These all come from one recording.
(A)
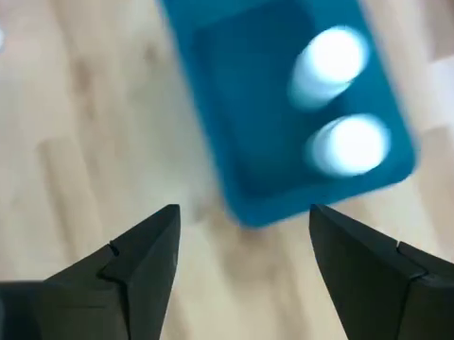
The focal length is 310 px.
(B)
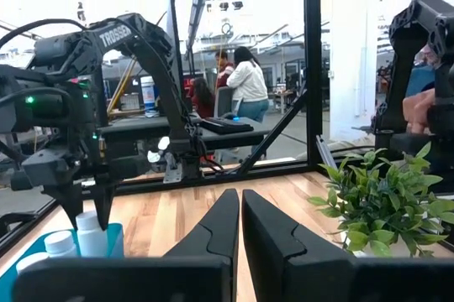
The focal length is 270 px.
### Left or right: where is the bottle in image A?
right

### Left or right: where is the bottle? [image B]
left

